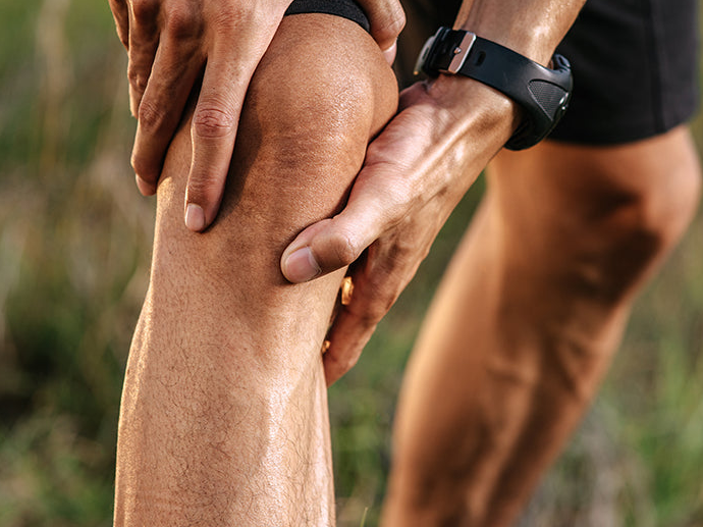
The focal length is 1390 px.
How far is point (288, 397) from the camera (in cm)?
58.1
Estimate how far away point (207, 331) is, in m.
0.574
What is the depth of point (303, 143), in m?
0.580
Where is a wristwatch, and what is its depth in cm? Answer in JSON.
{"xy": [503, 78], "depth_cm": 64.1}
